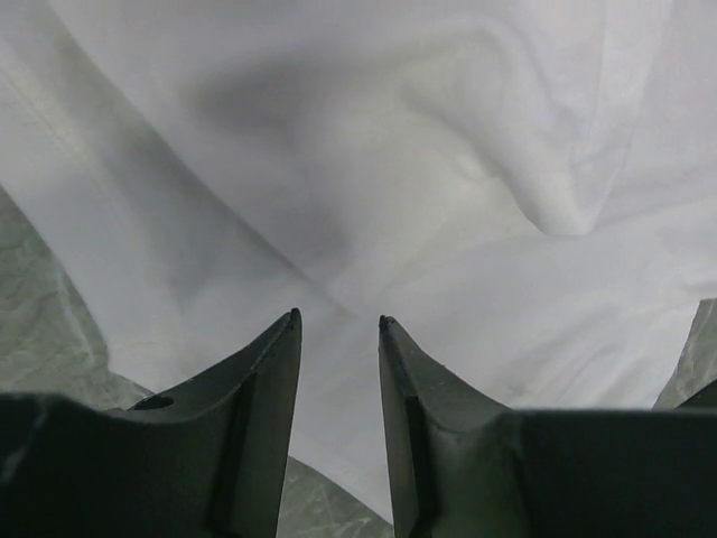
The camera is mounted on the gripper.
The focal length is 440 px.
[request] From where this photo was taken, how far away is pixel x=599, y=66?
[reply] Approx. 19.1 cm.
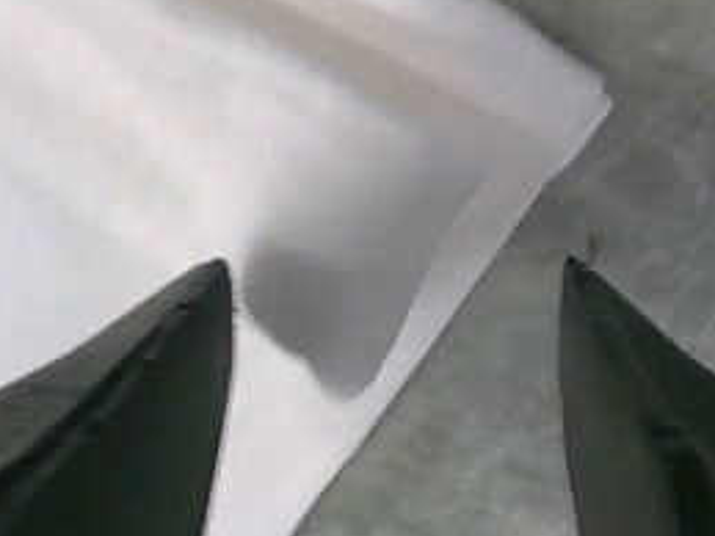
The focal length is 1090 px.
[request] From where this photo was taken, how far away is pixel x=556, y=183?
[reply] Approx. 18.9 cm.
